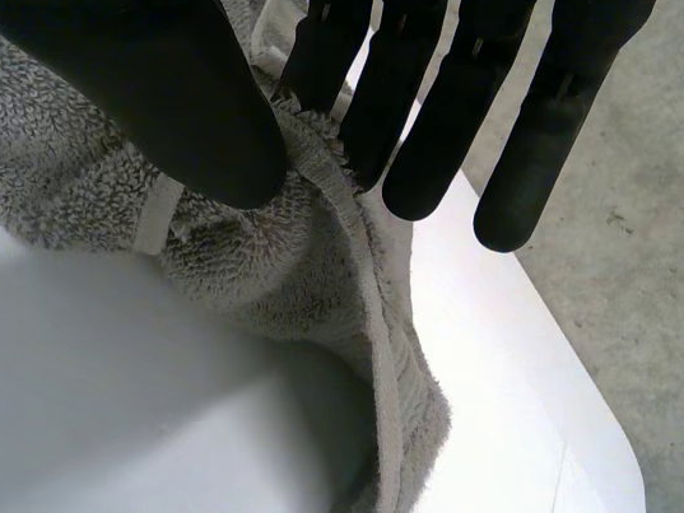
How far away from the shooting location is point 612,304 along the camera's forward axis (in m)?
0.528

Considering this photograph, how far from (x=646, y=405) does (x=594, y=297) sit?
129 millimetres

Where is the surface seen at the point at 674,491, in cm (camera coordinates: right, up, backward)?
(35.5, -25.1, -53.9)

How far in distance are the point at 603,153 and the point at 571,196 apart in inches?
2.08

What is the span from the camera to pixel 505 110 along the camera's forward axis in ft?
1.738

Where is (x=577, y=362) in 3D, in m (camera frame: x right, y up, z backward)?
(0.248, -0.111, -0.529)

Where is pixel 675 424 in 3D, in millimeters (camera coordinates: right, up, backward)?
(350, -176, -526)

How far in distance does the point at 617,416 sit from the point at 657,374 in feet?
0.218

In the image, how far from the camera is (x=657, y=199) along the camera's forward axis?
48.0 centimetres

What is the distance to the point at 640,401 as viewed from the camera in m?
0.539

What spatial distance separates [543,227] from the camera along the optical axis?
541mm

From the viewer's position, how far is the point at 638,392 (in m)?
0.537

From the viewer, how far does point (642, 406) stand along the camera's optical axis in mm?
539

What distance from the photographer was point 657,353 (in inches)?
20.40

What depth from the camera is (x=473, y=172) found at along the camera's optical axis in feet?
1.854

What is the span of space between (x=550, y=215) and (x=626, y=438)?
9.85 inches
